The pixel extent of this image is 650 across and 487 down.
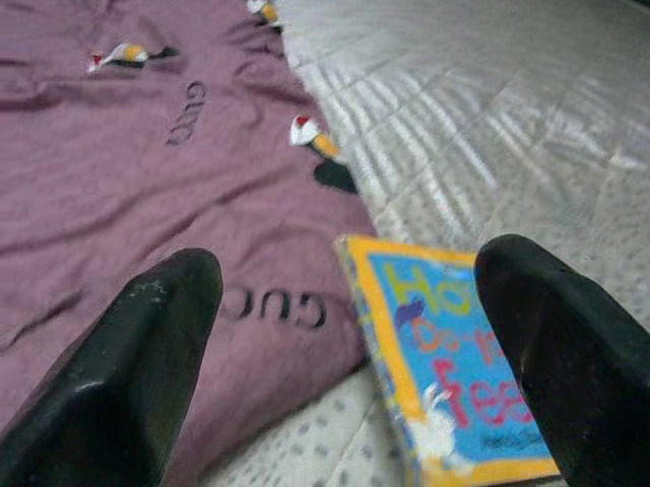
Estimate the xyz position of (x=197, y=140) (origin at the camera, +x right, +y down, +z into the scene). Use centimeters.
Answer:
(-13.3, -10.5, 42.4)

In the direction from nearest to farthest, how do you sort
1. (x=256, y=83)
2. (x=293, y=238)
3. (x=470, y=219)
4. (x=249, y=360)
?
1. (x=249, y=360)
2. (x=293, y=238)
3. (x=470, y=219)
4. (x=256, y=83)

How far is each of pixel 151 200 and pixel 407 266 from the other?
22.1 centimetres

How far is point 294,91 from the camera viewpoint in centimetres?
50.1

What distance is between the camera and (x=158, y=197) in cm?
35.3

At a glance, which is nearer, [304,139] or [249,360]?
[249,360]

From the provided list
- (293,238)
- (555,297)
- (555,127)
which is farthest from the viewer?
(555,127)

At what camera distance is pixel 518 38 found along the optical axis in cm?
90.8

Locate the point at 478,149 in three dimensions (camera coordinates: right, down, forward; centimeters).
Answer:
(19.5, -12.0, 53.0)

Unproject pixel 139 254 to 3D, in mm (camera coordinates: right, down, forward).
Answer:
(-136, 8, 300)

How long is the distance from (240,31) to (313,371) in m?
0.59

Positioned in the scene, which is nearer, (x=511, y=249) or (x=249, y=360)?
(x=511, y=249)

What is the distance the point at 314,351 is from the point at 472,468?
105 mm

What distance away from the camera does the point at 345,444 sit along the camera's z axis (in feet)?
0.81

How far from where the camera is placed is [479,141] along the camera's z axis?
0.55 m

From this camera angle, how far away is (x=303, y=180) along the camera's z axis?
0.40 meters

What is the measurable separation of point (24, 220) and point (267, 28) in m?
0.53

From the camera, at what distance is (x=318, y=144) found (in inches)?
17.09

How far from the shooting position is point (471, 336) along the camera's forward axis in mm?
296

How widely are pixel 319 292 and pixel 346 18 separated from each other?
76.8cm

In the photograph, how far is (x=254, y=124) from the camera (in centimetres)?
45.6

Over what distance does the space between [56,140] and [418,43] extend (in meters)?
0.66
